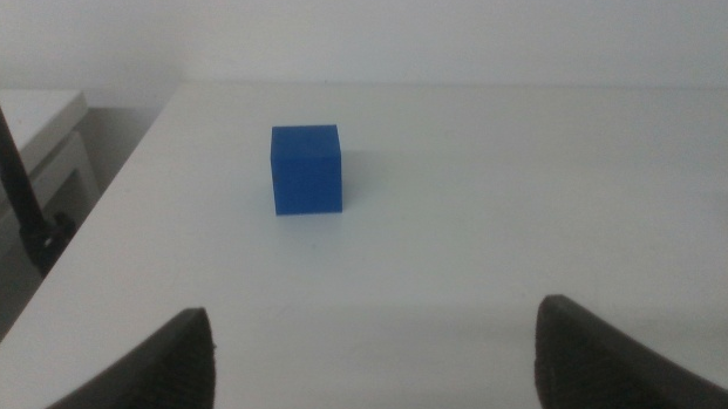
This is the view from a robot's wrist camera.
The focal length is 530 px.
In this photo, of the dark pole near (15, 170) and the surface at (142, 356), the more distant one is the dark pole near (15, 170).
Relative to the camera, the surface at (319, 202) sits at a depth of 15.8 inches.
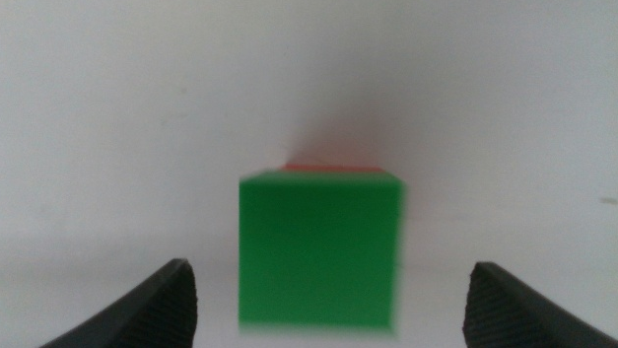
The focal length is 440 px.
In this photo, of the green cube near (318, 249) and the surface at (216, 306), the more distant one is the surface at (216, 306).
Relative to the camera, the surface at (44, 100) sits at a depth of 9.1 inches.
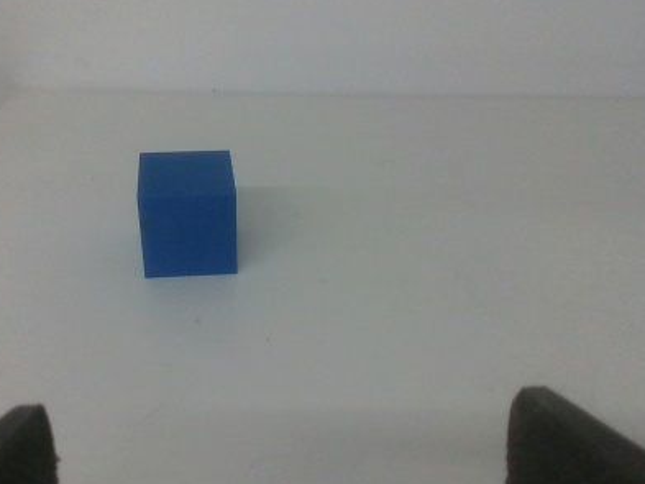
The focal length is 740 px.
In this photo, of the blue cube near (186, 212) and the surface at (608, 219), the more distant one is the surface at (608, 219).
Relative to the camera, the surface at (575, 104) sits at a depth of 24.8 inches.
